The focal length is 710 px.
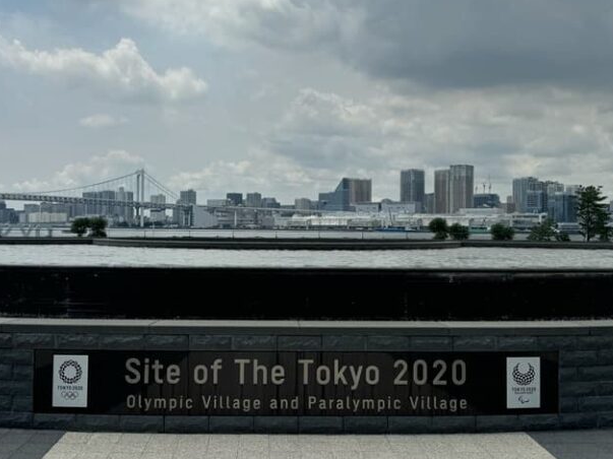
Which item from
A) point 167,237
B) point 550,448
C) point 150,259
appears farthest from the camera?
point 167,237

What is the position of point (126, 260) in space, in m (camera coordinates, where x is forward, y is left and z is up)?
(13.39, 3.42, -0.59)

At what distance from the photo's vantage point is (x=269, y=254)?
52.8 feet

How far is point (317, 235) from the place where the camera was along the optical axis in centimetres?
2876

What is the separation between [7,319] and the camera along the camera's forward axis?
7129mm

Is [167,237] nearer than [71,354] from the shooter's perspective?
No

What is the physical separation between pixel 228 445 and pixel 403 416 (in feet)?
5.58

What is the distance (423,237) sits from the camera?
108 feet

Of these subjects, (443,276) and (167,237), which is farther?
(167,237)

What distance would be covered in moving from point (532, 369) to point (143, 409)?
3774 millimetres

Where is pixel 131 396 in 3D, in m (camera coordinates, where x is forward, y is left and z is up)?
(6.84, 1.69, -1.61)

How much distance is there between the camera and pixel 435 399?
6.94m

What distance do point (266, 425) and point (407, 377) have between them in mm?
1424

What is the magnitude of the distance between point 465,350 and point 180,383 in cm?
277

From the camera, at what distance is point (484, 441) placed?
22.1 ft

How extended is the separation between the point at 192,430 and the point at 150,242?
44.4 feet

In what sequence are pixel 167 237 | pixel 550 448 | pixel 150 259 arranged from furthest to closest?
pixel 167 237, pixel 150 259, pixel 550 448

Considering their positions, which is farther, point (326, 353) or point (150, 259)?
point (150, 259)

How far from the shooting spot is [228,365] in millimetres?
6827

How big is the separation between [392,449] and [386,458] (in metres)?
0.25

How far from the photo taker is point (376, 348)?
6.88 meters

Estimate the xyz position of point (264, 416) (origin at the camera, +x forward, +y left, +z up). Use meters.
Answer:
(6.83, 0.40, -1.79)

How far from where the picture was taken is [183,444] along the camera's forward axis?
21.4 ft
